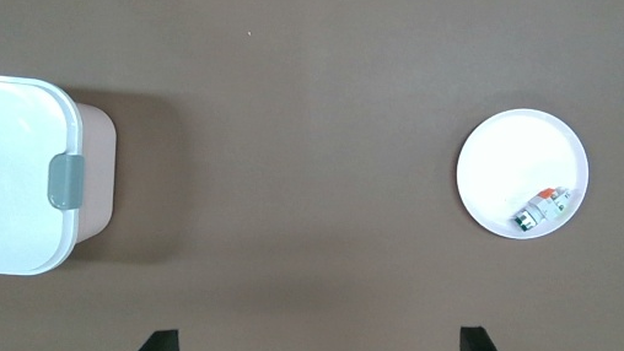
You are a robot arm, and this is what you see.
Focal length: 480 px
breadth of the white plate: 7.3in
